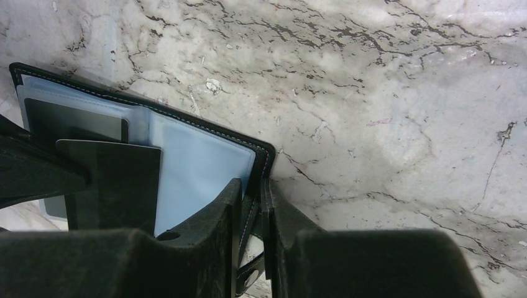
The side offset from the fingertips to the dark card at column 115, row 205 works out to nine centimetres to the left.
